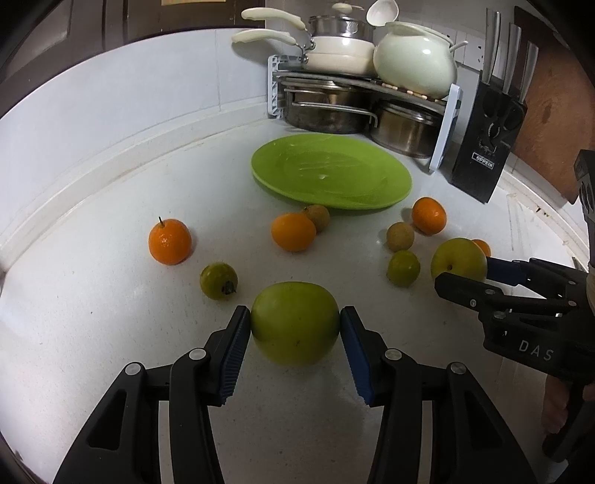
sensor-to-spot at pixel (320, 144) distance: 0.352 m.
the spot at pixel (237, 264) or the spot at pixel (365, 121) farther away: The spot at pixel (365, 121).
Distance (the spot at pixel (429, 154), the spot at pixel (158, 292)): 0.500 m.
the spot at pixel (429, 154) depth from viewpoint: 0.377 m.
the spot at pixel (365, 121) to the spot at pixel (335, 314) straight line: 0.470 m.
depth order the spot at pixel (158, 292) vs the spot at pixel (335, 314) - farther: The spot at pixel (158, 292).
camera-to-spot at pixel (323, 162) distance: 0.317 m.
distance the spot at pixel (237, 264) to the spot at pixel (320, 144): 0.266 m.
